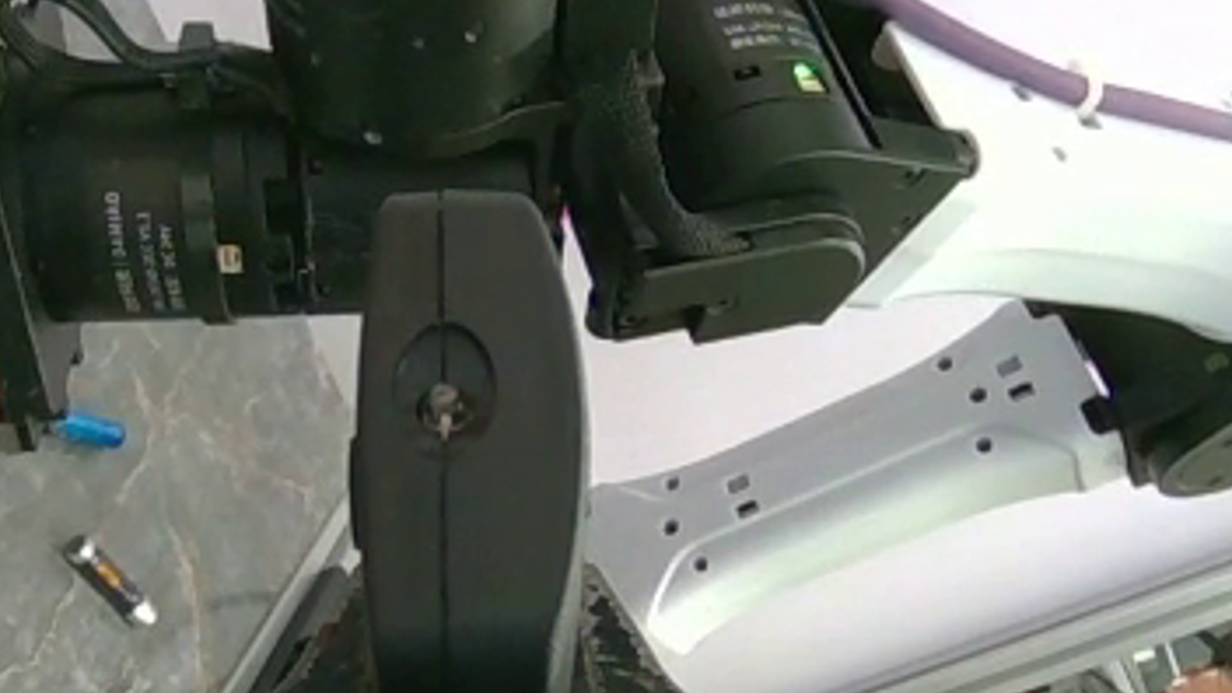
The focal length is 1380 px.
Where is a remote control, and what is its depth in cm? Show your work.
Position in the image: (463, 446)
Endpoints: (379, 684), (568, 684)
Apparent span = 568 - 379 = 189 px
Actual span ≈ 1.1 cm
Distance from the camera = focal length * actual span / apparent span = 1380 * 1.1 / 189 = 8.0 cm
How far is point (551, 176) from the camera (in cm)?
28.6
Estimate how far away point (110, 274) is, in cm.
28.2
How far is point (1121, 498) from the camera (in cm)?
85.2
